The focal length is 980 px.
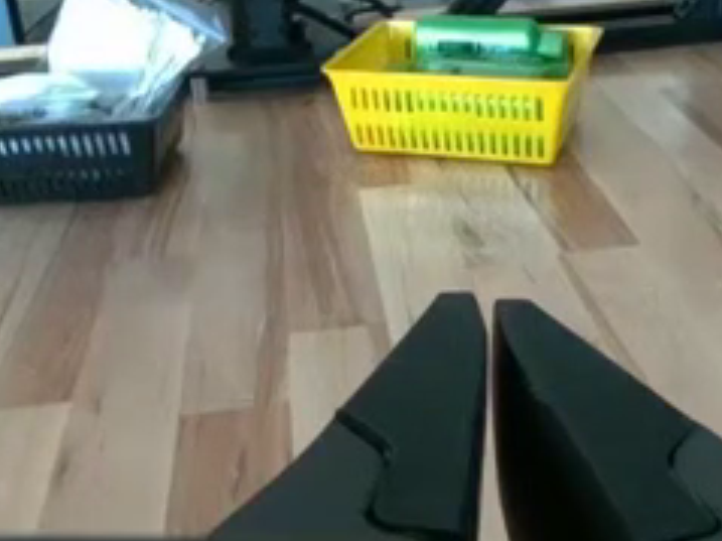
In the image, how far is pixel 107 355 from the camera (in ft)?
1.47

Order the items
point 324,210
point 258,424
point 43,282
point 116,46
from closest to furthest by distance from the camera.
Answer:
point 258,424, point 43,282, point 324,210, point 116,46

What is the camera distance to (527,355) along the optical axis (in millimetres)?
90

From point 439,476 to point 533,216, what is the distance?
0.47m

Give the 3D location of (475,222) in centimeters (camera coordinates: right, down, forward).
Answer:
(6.3, -2.7, 52.9)

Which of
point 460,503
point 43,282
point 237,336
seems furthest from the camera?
point 43,282

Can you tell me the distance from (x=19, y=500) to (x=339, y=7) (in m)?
0.54

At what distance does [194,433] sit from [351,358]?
0.08 meters

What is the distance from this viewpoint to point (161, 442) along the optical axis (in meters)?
0.39

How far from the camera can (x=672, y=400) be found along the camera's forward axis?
38.3 centimetres

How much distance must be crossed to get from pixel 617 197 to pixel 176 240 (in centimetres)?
24.6

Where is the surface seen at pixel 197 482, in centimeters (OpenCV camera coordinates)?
(-5.9, 7.6, 36.6)

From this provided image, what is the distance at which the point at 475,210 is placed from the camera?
54.4 centimetres

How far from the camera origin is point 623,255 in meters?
0.49

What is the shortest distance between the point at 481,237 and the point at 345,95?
0.486 feet

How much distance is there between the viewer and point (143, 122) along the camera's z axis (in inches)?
22.12

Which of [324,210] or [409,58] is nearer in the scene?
[324,210]

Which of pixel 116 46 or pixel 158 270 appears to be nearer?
pixel 158 270

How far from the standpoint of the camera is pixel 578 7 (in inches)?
33.47

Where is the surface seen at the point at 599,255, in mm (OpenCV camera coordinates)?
(120, -8, 488)

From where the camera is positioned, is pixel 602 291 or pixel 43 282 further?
pixel 43 282

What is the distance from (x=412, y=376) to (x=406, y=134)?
534mm

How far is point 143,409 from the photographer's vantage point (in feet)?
1.34
